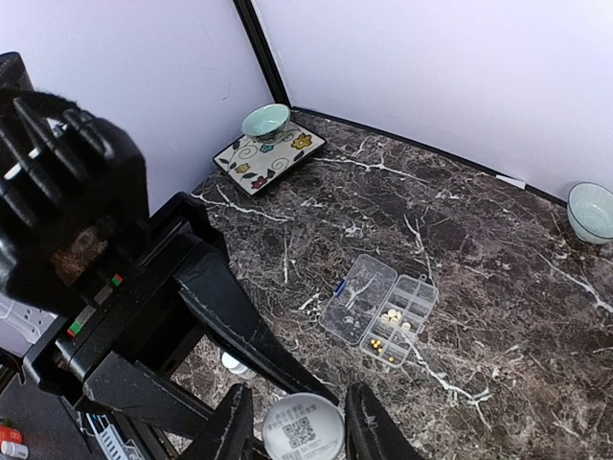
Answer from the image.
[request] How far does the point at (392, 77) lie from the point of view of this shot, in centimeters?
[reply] 58.1 cm
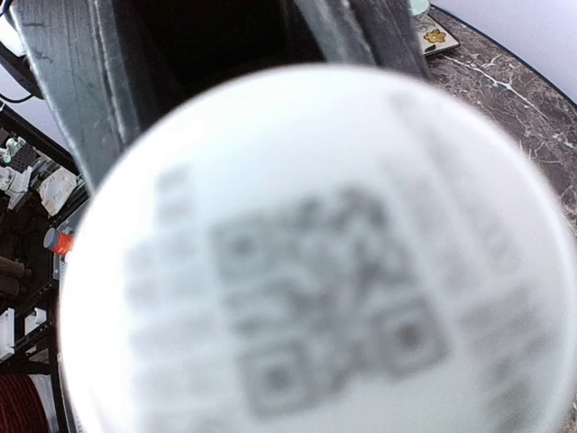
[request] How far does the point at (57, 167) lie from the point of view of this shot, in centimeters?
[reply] 92.9 cm
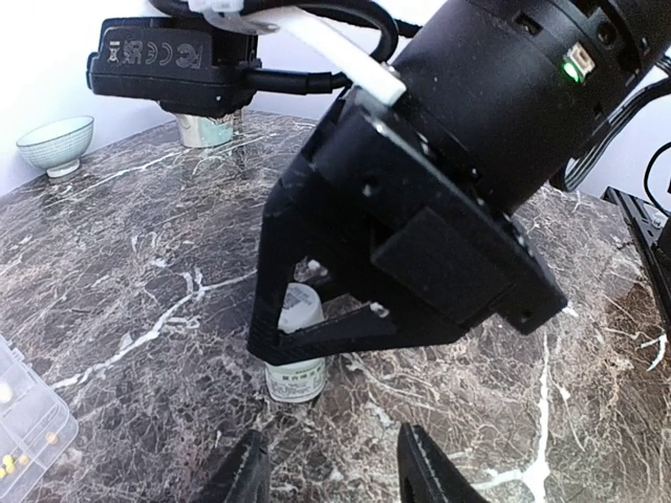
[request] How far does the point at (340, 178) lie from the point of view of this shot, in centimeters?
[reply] 5.9 cm
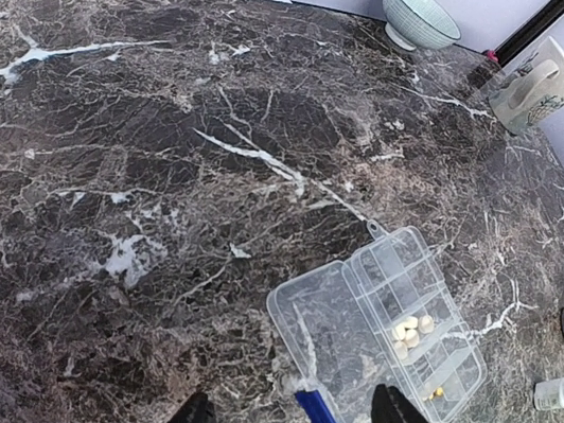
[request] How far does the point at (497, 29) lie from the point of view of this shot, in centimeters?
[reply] 56.2 cm
